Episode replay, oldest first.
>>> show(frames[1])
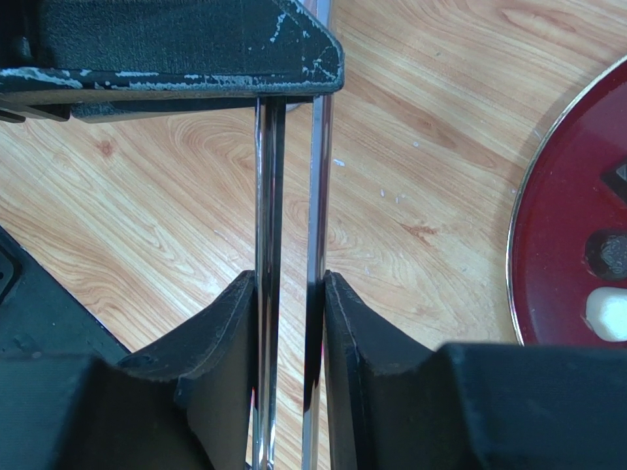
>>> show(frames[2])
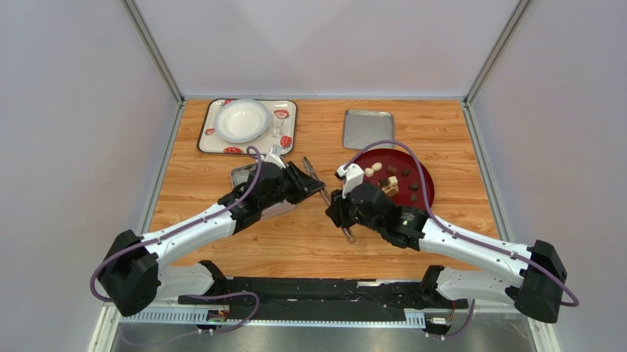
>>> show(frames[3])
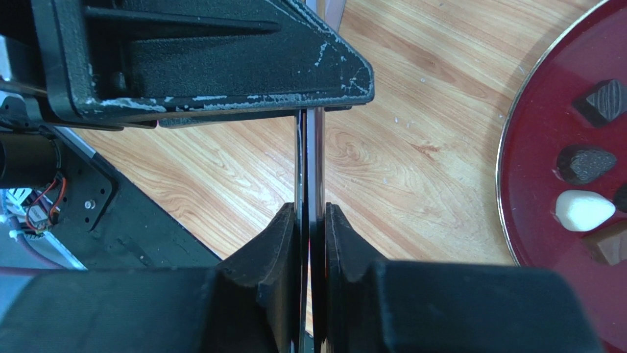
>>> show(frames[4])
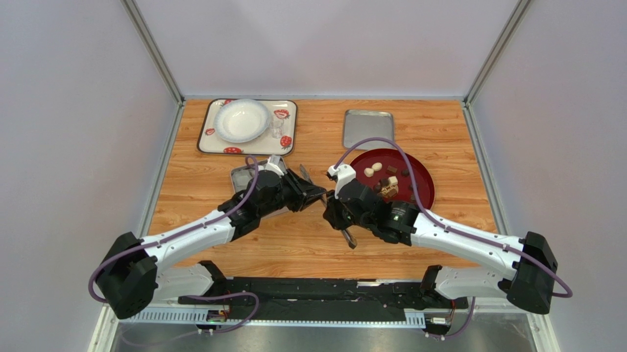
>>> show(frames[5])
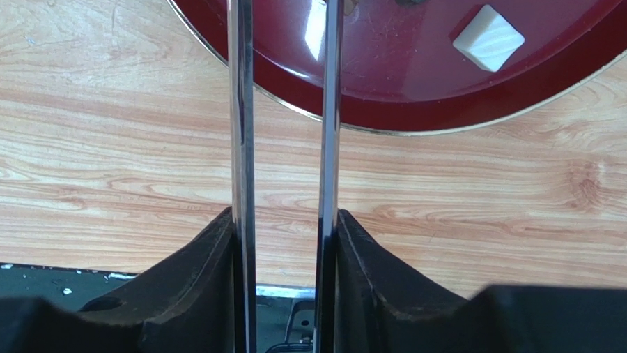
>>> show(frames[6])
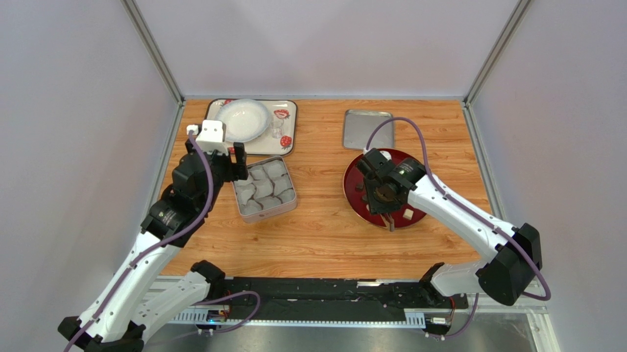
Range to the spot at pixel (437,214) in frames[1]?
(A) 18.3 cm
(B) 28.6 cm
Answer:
(B)
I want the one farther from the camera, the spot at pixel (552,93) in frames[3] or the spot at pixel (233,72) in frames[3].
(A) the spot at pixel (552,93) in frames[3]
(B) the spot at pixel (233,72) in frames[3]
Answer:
(A)
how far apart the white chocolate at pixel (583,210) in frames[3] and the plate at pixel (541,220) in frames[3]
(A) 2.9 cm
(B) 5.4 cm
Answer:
(A)
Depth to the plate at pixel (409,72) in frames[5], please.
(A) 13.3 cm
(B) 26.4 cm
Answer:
(B)
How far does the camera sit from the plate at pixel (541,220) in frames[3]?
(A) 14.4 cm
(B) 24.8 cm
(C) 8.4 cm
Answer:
(B)
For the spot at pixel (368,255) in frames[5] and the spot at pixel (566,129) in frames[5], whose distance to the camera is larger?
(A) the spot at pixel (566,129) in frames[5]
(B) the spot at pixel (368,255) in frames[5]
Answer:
(A)
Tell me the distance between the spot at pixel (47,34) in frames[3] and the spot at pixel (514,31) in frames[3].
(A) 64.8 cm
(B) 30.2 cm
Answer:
(B)
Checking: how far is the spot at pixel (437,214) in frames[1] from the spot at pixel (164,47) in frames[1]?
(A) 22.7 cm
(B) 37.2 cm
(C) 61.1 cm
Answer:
(A)
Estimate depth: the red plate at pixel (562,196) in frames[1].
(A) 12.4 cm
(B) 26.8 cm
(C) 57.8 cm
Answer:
(B)
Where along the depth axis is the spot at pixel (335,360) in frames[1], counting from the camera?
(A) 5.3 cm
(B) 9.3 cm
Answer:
(B)
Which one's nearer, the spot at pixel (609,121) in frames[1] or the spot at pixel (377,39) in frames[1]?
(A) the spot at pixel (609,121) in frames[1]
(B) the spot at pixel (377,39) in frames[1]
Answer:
(A)
